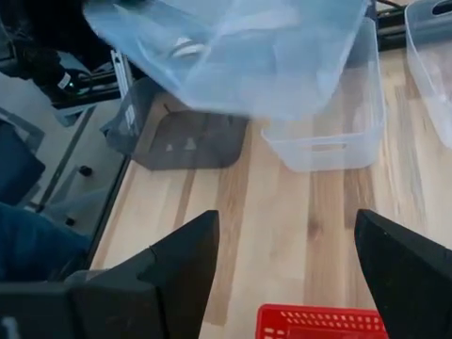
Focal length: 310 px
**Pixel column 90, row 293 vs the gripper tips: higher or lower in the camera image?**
lower

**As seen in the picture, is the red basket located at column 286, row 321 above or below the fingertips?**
below

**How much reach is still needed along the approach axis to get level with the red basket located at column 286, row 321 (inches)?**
approximately 5.2 in

